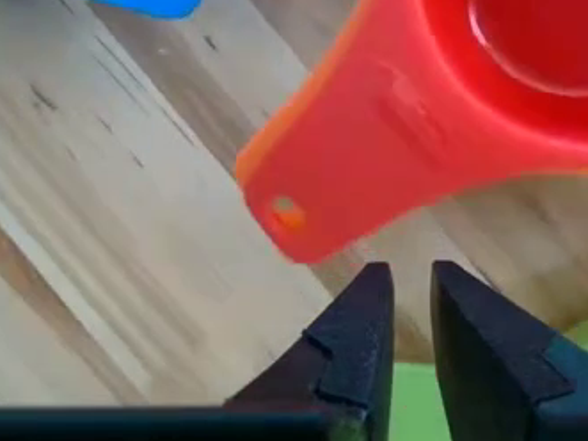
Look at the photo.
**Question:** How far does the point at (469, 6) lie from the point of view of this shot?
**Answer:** 146mm

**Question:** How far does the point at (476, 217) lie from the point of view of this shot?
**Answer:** 174mm

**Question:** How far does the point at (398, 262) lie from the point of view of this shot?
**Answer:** 186mm

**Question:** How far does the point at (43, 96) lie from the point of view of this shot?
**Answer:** 217mm

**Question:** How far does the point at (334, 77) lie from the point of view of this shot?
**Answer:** 126mm

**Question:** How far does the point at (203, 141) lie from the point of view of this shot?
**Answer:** 200mm

